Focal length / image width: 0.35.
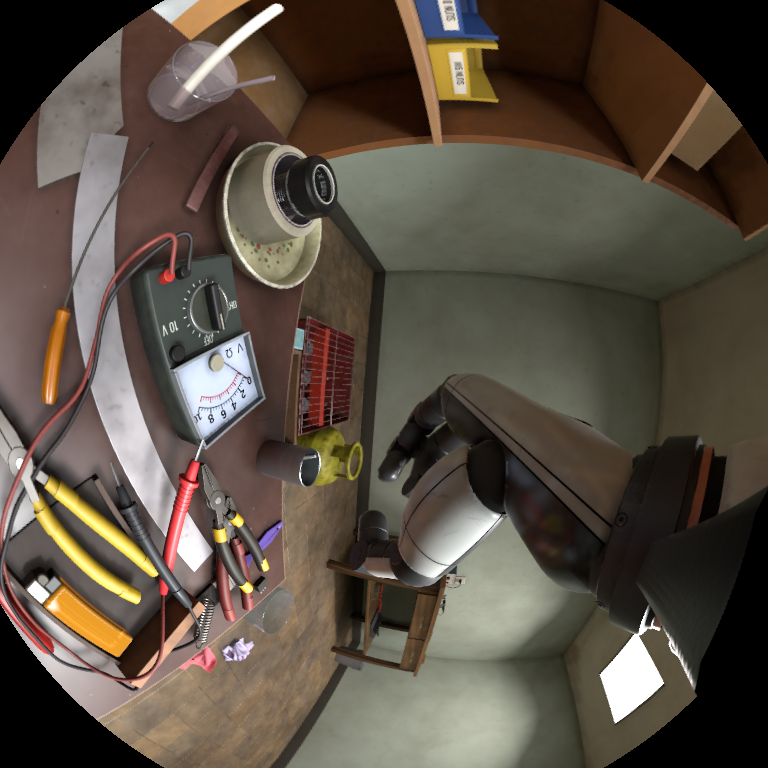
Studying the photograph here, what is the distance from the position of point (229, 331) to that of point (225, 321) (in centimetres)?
1.1

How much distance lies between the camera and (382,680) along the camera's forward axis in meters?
1.449

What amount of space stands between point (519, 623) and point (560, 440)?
298.6 cm

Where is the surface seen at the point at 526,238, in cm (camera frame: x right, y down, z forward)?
(79.8, -81.5, 119.2)

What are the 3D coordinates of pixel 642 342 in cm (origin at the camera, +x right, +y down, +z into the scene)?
(205.3, -33.0, 138.9)

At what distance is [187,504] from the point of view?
114mm

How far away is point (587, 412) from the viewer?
60.66 inches

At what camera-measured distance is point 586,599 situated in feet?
4.595

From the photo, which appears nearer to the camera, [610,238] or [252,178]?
[252,178]

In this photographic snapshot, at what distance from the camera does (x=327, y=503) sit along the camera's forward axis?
4.851 ft

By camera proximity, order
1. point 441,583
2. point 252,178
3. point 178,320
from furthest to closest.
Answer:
point 441,583, point 252,178, point 178,320

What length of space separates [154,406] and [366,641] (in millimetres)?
2480

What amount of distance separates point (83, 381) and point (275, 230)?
16.3 cm

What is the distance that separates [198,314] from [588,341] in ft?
7.087

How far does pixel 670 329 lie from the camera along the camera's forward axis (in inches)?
47.01

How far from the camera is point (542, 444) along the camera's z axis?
0.077m

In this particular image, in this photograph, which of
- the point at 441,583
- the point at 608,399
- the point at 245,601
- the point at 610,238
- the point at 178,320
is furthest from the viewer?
the point at 608,399

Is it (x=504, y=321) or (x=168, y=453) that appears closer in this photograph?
(x=168, y=453)

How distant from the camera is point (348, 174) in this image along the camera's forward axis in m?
0.874

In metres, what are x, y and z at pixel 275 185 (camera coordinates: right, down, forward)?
(-0.083, -0.151, 0.152)

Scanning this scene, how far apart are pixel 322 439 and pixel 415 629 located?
158.0cm

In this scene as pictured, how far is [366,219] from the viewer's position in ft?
4.072

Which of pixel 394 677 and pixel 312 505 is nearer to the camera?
pixel 312 505
